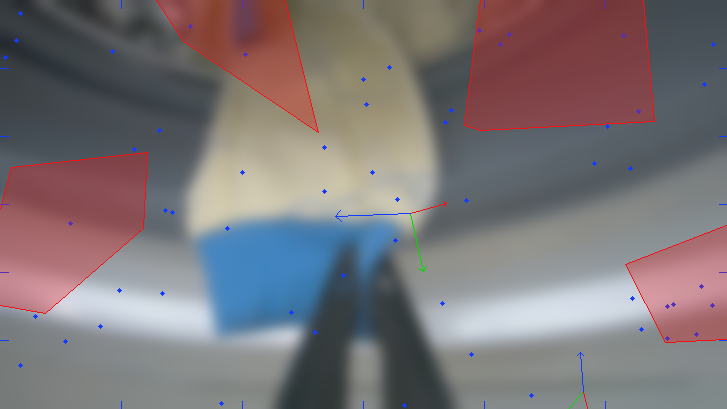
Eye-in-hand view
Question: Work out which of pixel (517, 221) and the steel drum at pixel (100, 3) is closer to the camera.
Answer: Pixel (517, 221).

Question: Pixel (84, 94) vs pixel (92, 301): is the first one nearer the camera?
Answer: Yep.

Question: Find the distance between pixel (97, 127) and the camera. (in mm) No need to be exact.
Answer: 103 mm.

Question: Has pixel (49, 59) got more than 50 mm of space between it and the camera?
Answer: Yep.

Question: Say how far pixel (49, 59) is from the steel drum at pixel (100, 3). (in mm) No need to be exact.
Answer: 43 mm.

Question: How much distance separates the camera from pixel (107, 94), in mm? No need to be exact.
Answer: 117 mm.

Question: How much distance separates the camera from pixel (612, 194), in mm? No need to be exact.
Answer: 101 mm.

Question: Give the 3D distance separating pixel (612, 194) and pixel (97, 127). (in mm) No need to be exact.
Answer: 162 mm.

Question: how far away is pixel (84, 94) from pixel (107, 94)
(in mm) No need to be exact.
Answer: 10 mm.

